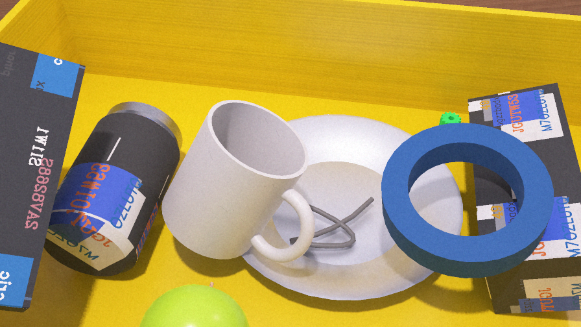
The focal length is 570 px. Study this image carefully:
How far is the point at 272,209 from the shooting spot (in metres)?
0.399

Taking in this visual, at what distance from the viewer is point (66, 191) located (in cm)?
41.1

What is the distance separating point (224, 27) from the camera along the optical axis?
0.558 meters

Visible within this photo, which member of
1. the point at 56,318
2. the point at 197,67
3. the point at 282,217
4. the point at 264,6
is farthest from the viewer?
the point at 197,67

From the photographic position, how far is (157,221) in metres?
0.485

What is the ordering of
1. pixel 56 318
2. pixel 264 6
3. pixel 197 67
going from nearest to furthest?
pixel 56 318 → pixel 264 6 → pixel 197 67

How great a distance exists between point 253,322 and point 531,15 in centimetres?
35.3

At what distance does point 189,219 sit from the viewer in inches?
15.69

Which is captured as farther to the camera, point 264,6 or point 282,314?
point 264,6

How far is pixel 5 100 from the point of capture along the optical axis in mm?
345

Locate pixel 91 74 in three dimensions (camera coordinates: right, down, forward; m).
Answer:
(-0.221, -0.098, 0.629)

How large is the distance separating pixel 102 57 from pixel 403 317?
1.354 feet

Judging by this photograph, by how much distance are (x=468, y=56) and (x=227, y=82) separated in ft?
0.808

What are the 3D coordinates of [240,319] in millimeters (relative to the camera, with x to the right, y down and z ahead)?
(-32, 99, 360)

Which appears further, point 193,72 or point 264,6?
point 193,72

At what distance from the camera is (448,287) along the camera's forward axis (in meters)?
0.440

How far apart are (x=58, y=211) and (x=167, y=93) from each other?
0.781ft

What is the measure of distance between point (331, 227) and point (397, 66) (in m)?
0.189

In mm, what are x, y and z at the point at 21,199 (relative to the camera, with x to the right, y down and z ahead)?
(-160, 21, 335)

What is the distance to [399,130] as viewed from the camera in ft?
1.742

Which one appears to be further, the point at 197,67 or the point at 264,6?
the point at 197,67

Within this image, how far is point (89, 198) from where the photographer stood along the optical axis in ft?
1.323

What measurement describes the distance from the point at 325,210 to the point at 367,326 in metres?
0.110
